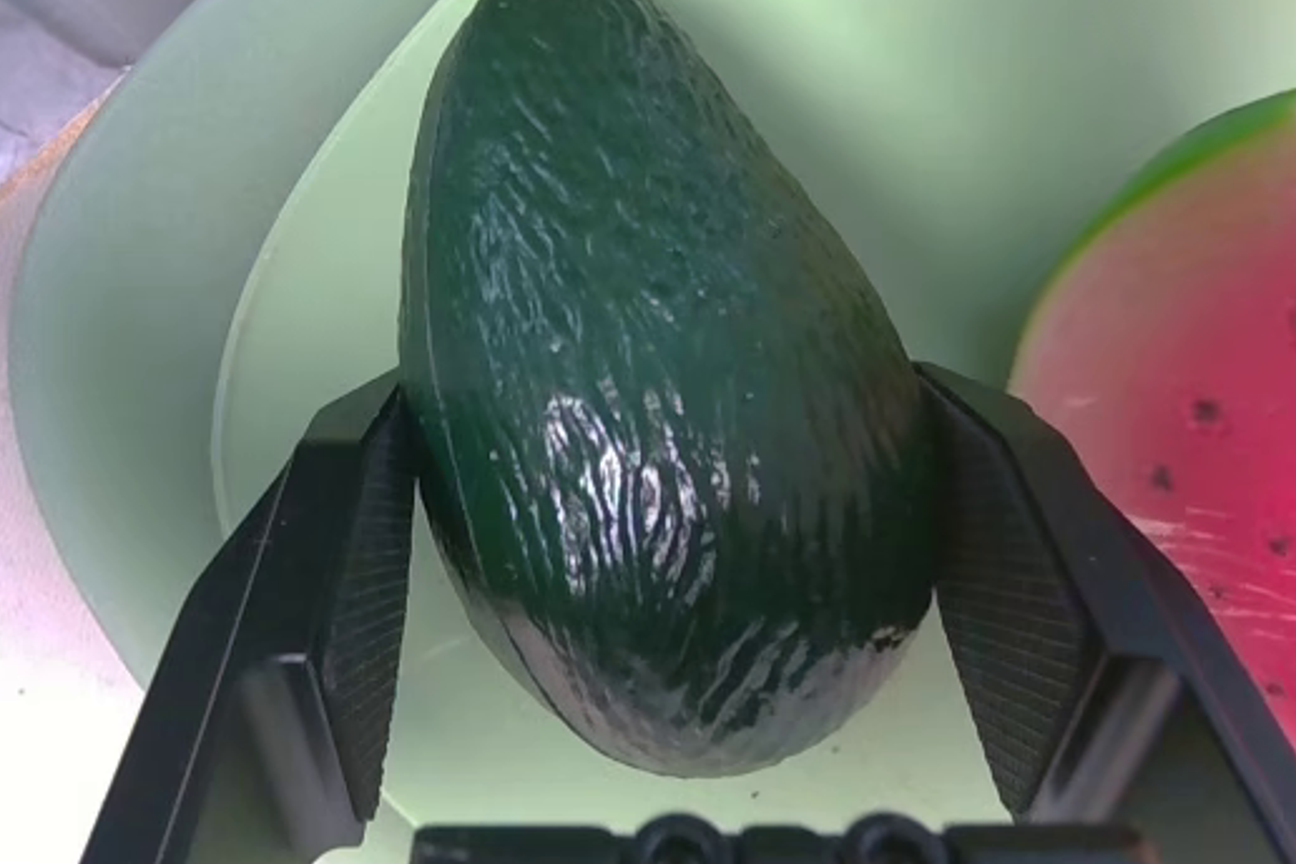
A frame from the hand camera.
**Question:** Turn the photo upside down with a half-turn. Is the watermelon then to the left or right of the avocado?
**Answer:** Left.

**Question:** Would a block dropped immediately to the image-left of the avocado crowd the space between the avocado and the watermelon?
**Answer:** No.

